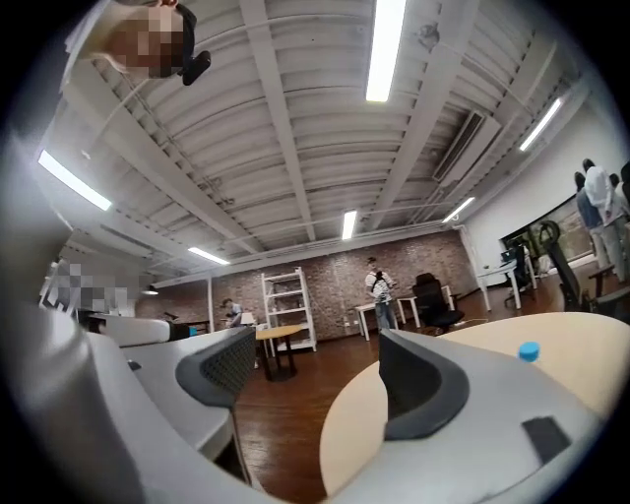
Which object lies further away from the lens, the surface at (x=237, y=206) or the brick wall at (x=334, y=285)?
The brick wall at (x=334, y=285).
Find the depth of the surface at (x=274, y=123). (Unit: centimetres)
112.8 centimetres, roughly.
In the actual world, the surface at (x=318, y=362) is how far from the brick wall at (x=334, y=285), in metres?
Straight line: 2.120 metres.
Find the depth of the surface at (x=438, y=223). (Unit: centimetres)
398.4 centimetres or so.
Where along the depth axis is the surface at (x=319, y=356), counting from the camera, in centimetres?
Roughly 273.7 centimetres from the viewpoint.
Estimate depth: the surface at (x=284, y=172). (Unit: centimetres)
About 211.0 centimetres from the camera.
